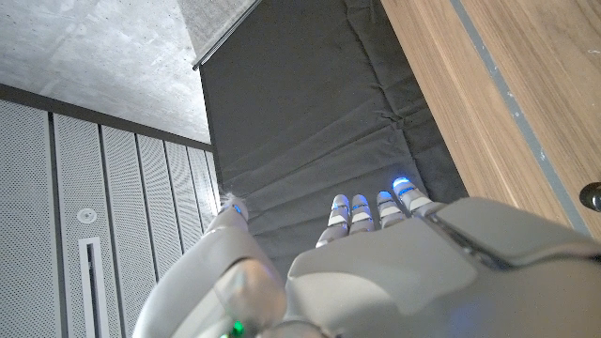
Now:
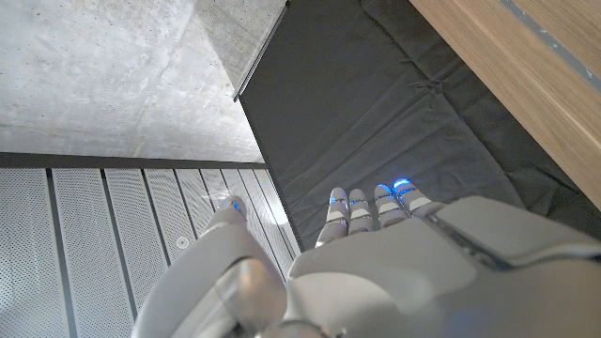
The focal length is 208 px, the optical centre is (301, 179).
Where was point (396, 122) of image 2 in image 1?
[354, 145]
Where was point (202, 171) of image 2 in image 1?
[139, 137]
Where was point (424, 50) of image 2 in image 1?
[395, 81]
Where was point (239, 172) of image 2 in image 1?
[187, 150]
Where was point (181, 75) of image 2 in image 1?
[126, 14]
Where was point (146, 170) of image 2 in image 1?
[57, 116]
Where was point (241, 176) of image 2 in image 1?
[188, 156]
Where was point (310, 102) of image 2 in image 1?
[274, 97]
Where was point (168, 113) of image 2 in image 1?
[101, 54]
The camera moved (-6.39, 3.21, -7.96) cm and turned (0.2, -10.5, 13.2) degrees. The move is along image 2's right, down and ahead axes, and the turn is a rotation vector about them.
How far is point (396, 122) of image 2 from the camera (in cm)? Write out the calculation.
Match in image 1: (354, 145)
Lens distortion: small
Without the rotation = (354, 145) rotated by (-0.2, 10.5, -13.2) degrees = (387, 127)
Parallax in x = 387 − 396 = -9 px, too small to triangulate
Depth ≈ 73.3 cm
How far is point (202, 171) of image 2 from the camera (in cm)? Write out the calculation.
Match in image 1: (139, 137)
Lens distortion: small
Without the rotation = (139, 137) rotated by (-0.2, 10.5, -13.2) degrees = (189, 172)
Parallax in x = 189 − 202 = -13 px
Pixels from centre = 189 − 301 = -112 px
Depth = (focal length × move right − pixels from centre × move ahead) / parallax = (208 × (-6.39) − (-112) × (-7.96)) / (-13) = (-1329.12 − 891.52) / (-13) = -2220.64 / (-13) = 170.8 cm
